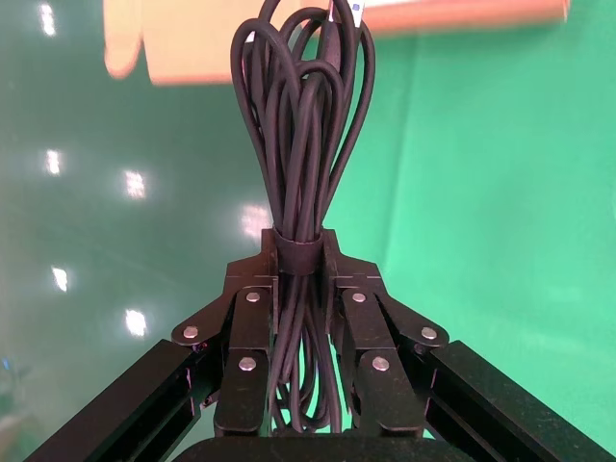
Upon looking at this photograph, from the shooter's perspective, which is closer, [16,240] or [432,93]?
[432,93]

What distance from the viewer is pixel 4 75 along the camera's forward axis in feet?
2.087

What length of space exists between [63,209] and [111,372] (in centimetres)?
28.1

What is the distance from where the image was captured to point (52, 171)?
24.67 inches

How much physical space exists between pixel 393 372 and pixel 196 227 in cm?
42.8

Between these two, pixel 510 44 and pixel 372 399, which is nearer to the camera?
pixel 372 399

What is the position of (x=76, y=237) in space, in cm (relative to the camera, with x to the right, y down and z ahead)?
(-36.6, 1.0, 63.3)

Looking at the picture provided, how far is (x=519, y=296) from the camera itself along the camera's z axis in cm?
33.3

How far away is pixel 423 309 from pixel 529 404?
29.3 cm

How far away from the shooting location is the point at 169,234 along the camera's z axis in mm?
519

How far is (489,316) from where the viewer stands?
34.7cm

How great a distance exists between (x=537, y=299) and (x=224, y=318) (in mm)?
291

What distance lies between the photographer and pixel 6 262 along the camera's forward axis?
2.577ft

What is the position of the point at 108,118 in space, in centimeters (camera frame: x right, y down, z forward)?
(-26.1, -14.7, 52.8)

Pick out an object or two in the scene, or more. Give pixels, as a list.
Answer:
- cable (302, 144)

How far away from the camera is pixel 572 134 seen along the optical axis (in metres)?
0.294

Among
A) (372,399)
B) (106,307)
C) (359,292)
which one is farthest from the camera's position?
(106,307)

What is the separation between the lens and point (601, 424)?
0.325 meters
